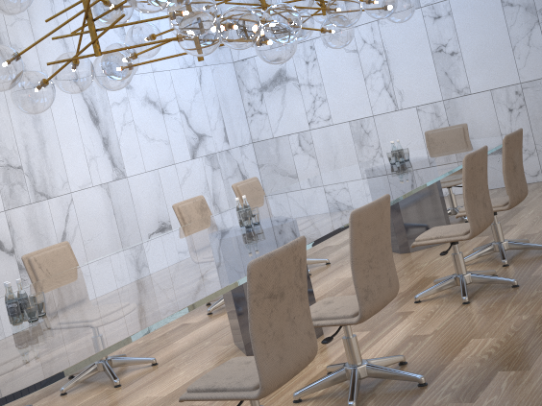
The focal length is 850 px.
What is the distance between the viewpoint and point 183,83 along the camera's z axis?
38.0 feet

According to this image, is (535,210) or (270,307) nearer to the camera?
(270,307)

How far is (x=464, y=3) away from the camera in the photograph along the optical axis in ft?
35.8

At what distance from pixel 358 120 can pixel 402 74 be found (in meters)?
0.90

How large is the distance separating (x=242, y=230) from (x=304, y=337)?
82.6 inches

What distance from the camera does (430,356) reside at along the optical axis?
5.06 m

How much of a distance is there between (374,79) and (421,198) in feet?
12.5

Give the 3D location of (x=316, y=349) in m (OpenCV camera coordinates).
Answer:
(0.20, 0.66, 3.97)

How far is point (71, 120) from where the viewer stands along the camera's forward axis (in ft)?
31.6

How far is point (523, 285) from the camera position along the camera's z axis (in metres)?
6.17

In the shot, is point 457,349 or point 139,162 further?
point 139,162

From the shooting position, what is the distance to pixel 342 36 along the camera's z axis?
22.8 ft

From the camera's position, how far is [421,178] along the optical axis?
6.61 metres

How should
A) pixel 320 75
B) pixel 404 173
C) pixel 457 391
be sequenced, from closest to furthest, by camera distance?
pixel 457 391 → pixel 404 173 → pixel 320 75

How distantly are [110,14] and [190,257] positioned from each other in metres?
1.69

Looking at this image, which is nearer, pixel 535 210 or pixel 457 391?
pixel 457 391

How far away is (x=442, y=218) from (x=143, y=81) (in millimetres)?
4489

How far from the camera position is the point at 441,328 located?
18.3 ft

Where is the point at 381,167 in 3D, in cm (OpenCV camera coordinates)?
(106, -35, 833)

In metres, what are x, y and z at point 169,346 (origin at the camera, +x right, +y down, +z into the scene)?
(-0.79, 1.11, 6.69)

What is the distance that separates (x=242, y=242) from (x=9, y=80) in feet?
5.66

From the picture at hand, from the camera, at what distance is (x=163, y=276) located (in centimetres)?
466

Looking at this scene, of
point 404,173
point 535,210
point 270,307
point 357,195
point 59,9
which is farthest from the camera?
point 59,9
